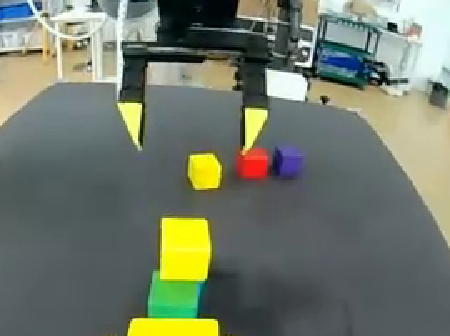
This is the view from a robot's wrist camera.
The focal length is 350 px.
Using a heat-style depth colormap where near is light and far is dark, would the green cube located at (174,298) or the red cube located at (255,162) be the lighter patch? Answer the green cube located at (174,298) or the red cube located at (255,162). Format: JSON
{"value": "the green cube"}

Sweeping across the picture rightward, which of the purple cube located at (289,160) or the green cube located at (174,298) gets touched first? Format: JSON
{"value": "the green cube"}

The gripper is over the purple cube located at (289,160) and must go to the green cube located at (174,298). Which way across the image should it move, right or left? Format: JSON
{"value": "left"}

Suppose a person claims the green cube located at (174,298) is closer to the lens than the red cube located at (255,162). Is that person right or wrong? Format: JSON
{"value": "right"}

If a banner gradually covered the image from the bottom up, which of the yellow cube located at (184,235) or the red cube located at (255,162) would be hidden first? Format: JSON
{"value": "the yellow cube"}

